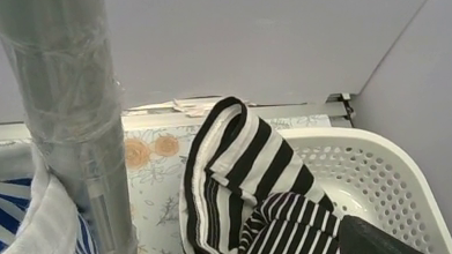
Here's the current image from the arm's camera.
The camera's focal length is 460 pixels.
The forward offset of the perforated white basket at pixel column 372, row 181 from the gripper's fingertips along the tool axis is 9.0 inches.
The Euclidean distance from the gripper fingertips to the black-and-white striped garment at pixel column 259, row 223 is 9.8 inches.
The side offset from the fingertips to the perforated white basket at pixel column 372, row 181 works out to 6.8 inches right.
